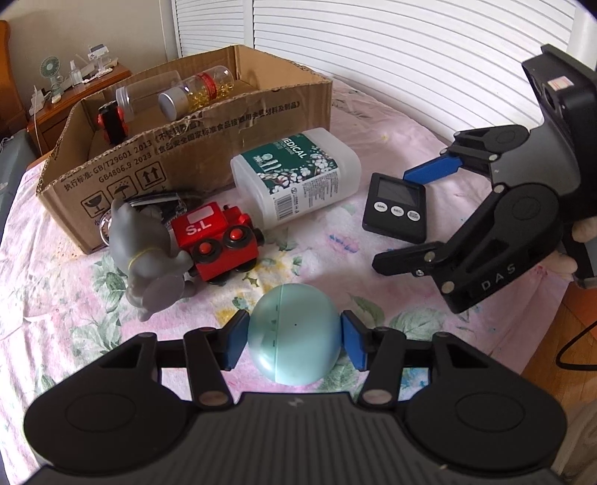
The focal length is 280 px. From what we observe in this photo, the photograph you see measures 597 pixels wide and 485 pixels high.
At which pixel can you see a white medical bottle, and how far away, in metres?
[298,174], 0.183 metres

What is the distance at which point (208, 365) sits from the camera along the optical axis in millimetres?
75

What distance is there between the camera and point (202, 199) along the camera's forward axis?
0.212 meters

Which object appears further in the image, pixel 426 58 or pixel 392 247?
pixel 426 58

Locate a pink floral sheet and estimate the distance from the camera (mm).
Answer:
[373, 122], 306 mm

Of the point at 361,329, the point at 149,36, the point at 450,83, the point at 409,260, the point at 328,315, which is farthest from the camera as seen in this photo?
the point at 149,36

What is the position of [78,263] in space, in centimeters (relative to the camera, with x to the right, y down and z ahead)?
(-18.2, 1.1, 18.1)

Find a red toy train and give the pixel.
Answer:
[214,240]

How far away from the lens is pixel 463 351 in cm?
7.8

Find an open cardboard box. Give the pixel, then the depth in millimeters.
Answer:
(208,138), 184 millimeters

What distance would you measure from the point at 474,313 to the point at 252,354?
0.151m

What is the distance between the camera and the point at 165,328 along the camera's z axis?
6.26 inches

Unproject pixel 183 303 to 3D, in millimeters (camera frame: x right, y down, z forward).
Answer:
(-74, 35, 170)

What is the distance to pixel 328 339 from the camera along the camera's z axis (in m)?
0.130

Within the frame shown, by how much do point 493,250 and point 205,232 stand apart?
0.543ft

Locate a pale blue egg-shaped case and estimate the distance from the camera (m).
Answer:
(294, 335), 0.127 m

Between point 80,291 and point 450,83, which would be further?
point 450,83

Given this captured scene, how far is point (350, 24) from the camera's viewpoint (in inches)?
16.16

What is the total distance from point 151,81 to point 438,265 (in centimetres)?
38.1

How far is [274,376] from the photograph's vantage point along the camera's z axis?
12.7 centimetres

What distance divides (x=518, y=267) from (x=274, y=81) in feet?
1.002

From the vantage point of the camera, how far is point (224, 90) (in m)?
0.300
